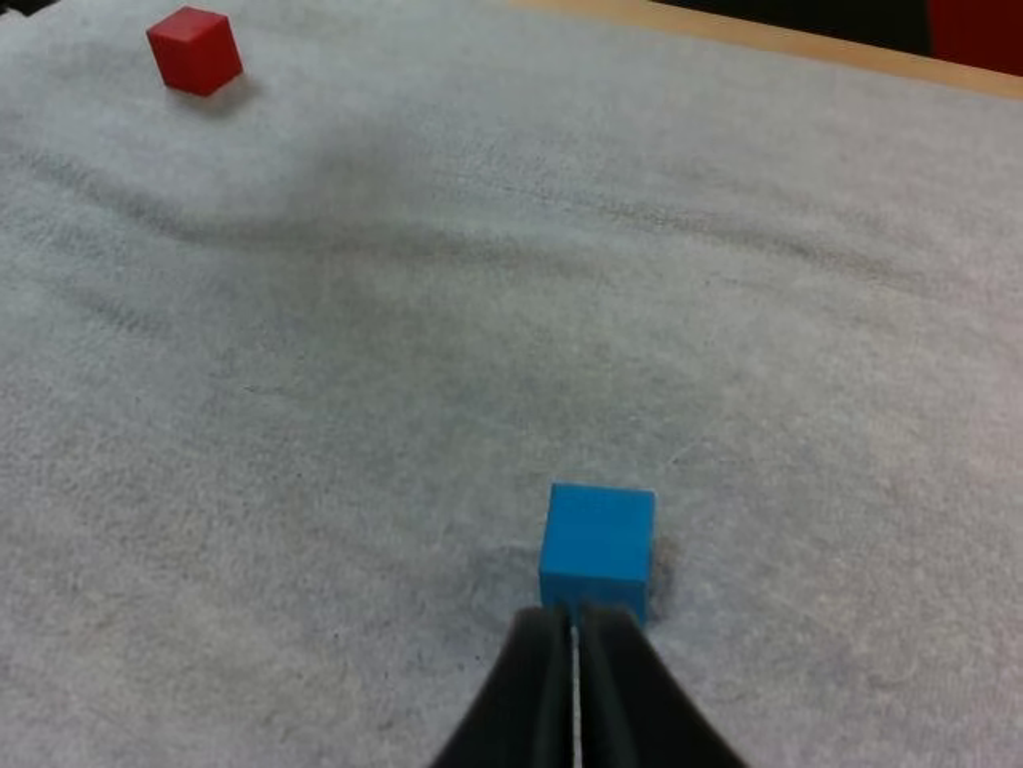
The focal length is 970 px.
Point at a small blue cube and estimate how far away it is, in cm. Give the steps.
Location: (595, 549)
Edge pixels: (540, 547), (651, 558)
Size in the image = sqrt((651 - 540)^2 + (558 - 547)^2) = 112 px
Actual size ≈ 4.1 cm
Distance = focal length * actual size / size in the image = 970 * 4.1 / 112 = 35.5 cm
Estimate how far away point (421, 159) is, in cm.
58.1
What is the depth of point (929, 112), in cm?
58.1
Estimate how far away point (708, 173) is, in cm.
55.5
